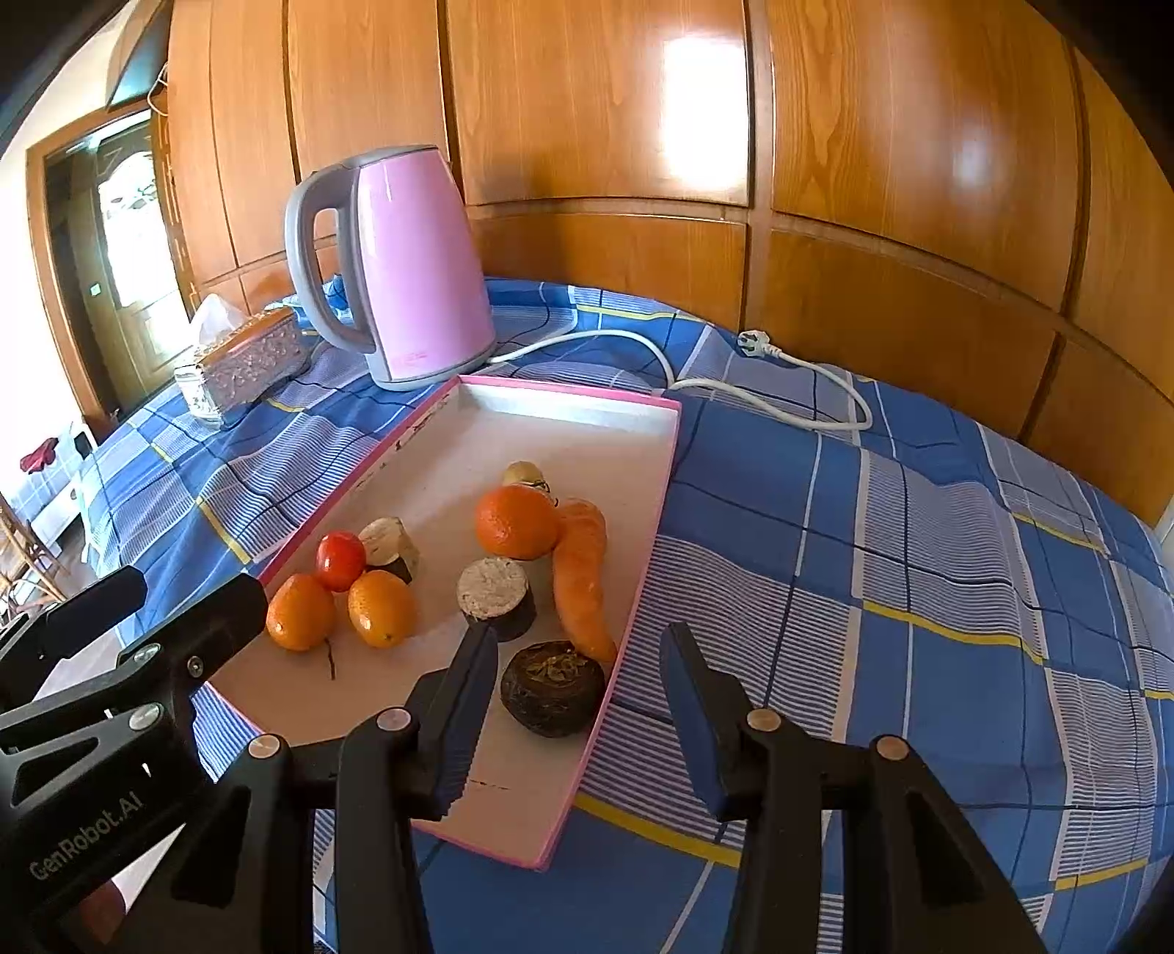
### Compared with panning right, does panning the camera left carry more or less chance of the pink kettle near column 409, row 266 blocking the middle of the view?
More

### Suppose the robot wants the pink kettle near column 409, row 266 dead centre in its view. Should it rotate the camera left or right?
Left

